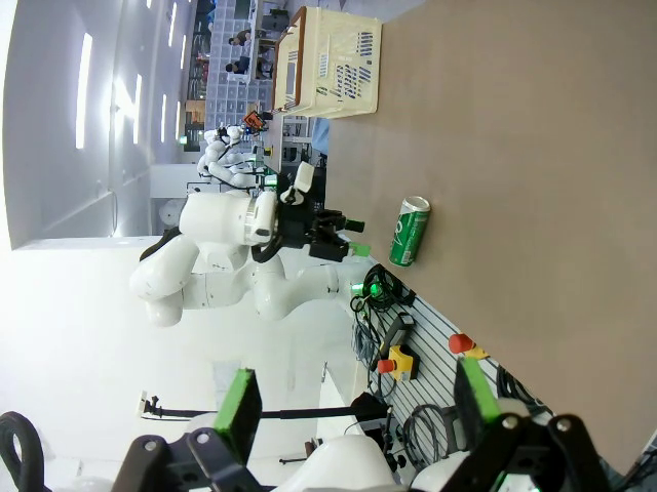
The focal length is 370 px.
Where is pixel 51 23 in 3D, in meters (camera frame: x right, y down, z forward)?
(-2.158, -1.803, 1.874)

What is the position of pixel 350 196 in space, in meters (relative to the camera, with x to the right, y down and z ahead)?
(0.062, -0.169, 1.070)

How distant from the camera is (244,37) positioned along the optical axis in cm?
521.7

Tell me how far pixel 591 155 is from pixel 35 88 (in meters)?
3.060

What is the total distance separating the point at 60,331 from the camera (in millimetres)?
1762

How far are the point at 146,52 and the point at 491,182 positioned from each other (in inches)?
236.86

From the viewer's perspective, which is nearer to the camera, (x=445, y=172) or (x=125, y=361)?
(x=445, y=172)

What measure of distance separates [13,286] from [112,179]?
8.008 feet

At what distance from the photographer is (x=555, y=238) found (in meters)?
0.397

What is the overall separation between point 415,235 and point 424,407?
49.3cm

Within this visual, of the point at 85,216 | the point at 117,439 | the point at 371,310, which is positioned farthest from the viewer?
the point at 85,216

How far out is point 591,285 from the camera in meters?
0.345

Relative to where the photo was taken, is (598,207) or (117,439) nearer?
(598,207)

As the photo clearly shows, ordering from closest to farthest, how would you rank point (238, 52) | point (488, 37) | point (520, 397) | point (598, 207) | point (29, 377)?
1. point (598, 207)
2. point (488, 37)
3. point (520, 397)
4. point (29, 377)
5. point (238, 52)

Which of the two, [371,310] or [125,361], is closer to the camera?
[371,310]

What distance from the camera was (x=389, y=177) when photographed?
32.80 inches

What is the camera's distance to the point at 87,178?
300.5 centimetres

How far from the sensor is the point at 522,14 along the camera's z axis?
0.391m

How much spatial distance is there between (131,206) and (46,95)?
2.567m

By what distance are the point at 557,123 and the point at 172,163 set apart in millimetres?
6285

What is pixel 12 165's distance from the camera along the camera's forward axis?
1699 mm

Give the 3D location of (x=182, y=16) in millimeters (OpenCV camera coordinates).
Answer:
(-2592, -4192, 5243)

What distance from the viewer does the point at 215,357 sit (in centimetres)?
201.1
